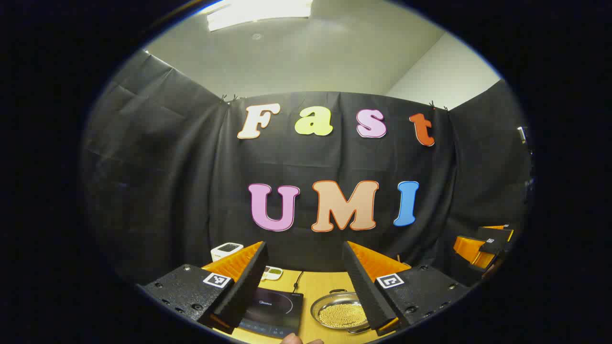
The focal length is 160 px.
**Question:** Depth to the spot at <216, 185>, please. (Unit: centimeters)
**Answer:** 88.8 cm

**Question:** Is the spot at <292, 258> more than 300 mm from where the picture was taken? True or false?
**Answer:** true

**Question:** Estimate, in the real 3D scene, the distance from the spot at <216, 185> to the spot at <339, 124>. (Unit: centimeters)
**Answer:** 89.3 cm

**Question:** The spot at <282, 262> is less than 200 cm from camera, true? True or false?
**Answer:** true

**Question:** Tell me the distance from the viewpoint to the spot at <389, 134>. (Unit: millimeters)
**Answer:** 779 mm

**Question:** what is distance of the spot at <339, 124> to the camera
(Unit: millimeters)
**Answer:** 857 mm

